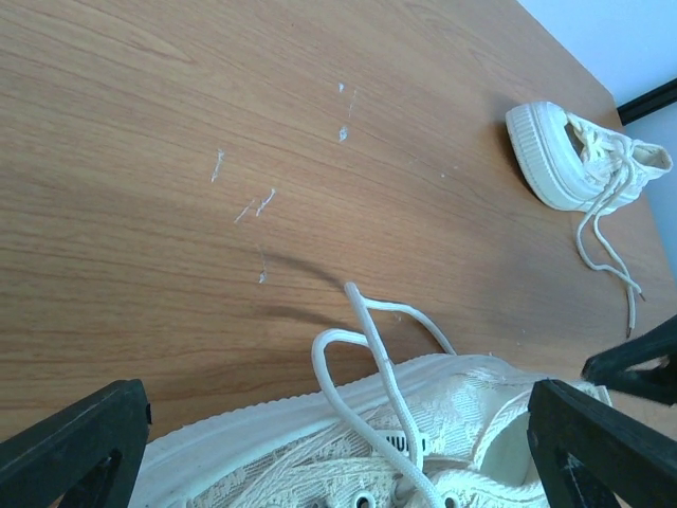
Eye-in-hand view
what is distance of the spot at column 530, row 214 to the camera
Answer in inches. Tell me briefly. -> 16.0 in from the camera.
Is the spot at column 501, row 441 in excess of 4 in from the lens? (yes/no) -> Yes
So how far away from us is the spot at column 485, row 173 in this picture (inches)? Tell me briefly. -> 14.8 in, roughly.
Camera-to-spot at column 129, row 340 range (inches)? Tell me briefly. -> 6.1 in.
